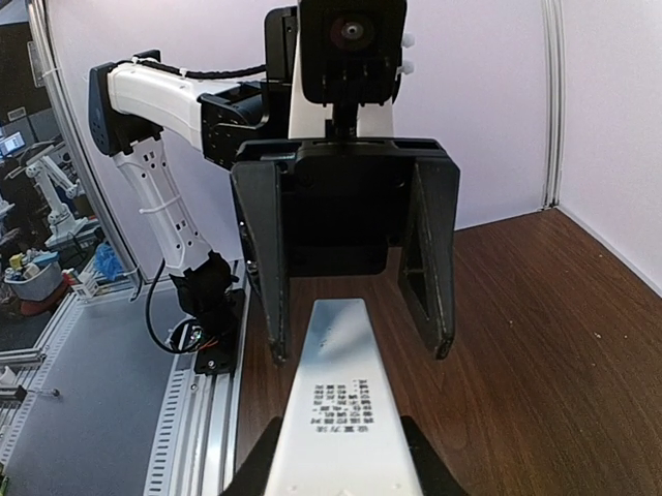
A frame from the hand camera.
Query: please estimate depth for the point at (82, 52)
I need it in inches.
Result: 19.0 inches
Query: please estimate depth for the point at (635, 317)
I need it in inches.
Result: 15.9 inches
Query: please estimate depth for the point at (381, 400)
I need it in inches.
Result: 3.3 inches
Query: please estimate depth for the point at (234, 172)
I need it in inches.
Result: 5.3 inches
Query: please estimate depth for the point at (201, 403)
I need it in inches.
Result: 17.6 inches
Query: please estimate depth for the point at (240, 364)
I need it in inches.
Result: 20.0 inches
